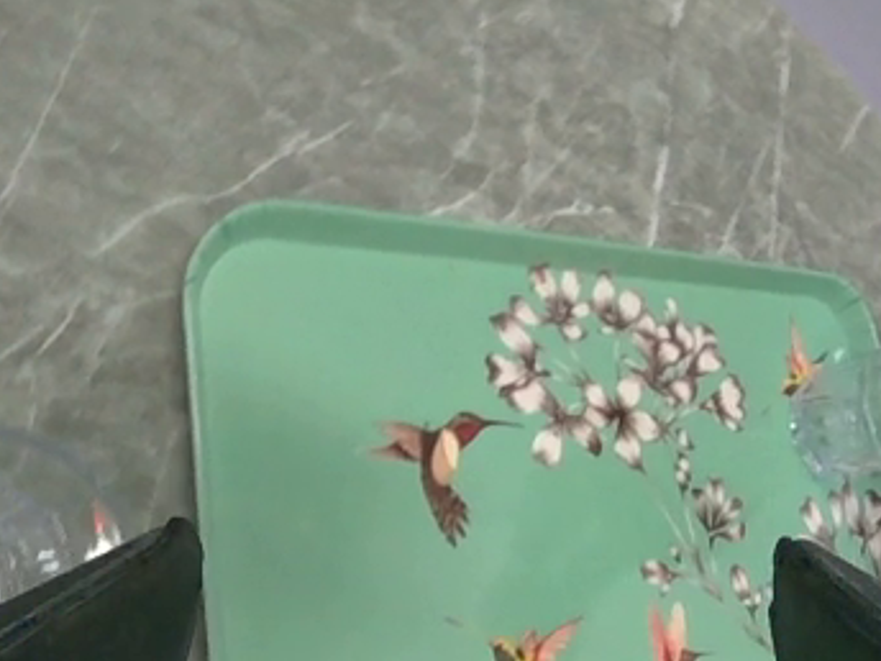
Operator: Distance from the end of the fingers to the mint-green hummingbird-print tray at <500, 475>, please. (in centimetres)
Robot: 30.5
